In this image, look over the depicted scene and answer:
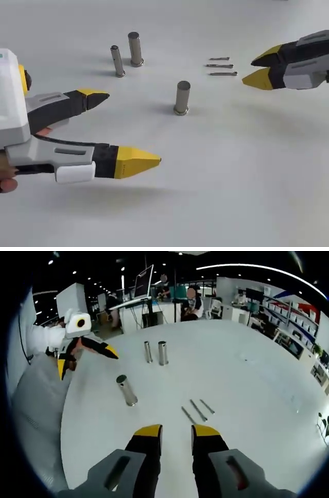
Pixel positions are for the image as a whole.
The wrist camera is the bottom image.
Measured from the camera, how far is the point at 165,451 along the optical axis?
0.136 meters

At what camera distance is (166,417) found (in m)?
0.181

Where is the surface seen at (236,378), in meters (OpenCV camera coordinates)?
(0.170, 0.003, 0.249)

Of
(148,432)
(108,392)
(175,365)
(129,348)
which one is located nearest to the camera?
(148,432)

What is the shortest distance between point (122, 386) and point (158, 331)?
16.38 inches

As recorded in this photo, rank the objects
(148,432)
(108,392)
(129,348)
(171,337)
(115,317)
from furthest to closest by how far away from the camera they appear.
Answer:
(115,317), (171,337), (129,348), (108,392), (148,432)

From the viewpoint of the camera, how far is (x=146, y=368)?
0.941ft

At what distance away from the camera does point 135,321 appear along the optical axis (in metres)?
1.725

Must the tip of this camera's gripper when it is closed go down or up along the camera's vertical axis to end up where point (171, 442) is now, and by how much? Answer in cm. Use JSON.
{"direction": "down", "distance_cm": 4.0}

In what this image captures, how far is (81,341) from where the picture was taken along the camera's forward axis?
216 millimetres

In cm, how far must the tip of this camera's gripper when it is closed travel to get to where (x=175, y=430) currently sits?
4.5

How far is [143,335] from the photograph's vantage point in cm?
47.7

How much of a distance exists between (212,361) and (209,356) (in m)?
0.028

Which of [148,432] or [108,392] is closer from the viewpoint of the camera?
[148,432]

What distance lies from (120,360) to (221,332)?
0.512 metres

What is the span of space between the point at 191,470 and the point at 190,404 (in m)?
0.120

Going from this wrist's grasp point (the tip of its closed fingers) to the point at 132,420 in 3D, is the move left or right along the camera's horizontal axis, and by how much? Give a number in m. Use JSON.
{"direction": "left", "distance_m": 0.073}

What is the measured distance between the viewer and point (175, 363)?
298 mm

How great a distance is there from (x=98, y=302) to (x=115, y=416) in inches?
203.55

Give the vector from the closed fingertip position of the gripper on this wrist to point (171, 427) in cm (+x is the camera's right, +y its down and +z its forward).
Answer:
(-0.3, 2.2, 4.2)

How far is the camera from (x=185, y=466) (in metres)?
0.117

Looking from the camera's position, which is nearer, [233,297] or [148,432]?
[148,432]

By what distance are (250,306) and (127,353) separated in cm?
392.7

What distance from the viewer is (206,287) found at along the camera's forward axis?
395.3 cm

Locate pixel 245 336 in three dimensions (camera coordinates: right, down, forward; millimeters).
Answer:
(431, -237, 497)

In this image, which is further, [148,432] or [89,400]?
[89,400]

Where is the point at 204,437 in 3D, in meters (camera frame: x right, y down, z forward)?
(0.030, 0.053, 0.083)
